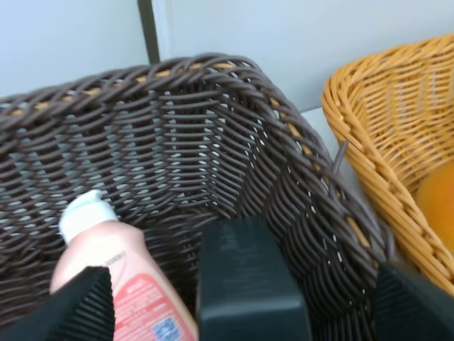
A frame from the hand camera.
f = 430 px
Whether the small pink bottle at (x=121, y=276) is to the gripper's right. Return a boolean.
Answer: false
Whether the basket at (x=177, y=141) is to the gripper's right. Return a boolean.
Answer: false
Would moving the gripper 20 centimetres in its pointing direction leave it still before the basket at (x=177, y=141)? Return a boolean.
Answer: false
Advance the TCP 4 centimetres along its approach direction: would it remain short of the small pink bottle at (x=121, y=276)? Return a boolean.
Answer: true
